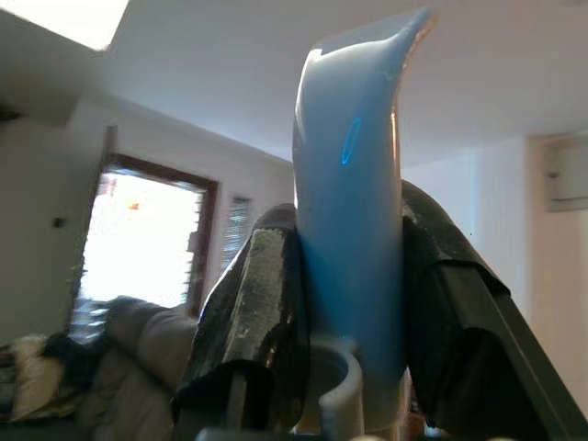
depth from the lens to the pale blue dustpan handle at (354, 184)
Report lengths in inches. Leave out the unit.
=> 2.5
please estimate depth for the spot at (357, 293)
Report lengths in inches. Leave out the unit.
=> 2.6
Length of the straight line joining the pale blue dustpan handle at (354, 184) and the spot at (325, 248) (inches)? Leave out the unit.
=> 0.5
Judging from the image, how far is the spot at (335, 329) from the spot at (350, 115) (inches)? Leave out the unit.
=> 1.6
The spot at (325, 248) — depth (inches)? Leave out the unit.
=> 2.7
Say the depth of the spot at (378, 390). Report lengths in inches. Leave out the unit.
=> 2.7
